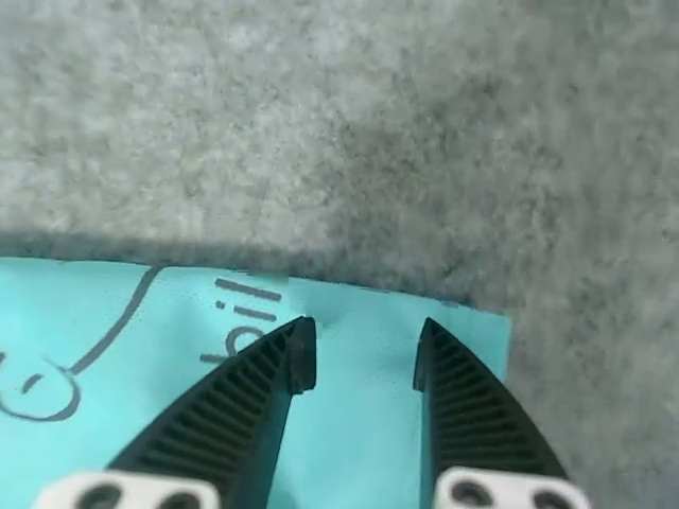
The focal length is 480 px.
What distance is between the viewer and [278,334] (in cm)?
12.1

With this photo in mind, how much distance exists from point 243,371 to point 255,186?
0.055 m

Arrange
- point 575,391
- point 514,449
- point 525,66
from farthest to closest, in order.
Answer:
point 575,391 → point 525,66 → point 514,449

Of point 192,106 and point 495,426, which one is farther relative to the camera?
point 192,106

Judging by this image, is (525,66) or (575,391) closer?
(525,66)

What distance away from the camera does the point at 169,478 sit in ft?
0.245

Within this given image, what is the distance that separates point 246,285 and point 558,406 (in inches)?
4.15

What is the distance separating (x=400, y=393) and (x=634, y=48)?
11.2cm

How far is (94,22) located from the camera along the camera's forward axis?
127 mm

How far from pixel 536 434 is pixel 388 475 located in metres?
0.068

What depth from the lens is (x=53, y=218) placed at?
0.141 meters

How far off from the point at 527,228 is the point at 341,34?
0.075 meters

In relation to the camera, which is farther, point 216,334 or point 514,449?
point 216,334

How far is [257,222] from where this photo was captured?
0.140 meters

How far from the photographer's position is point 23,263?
0.139 metres

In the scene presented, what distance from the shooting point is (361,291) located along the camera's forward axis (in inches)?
5.34

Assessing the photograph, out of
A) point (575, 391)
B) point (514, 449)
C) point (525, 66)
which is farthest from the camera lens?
point (575, 391)

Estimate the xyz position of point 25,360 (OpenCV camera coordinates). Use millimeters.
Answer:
(-92, 30, 136)

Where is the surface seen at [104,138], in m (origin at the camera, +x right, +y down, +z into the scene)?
(-0.069, -0.033, 0.135)

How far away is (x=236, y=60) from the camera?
0.128 meters

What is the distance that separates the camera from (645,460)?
15.8 centimetres

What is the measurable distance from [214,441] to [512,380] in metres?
0.100

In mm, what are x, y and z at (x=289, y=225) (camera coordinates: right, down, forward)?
(-18, -9, 140)
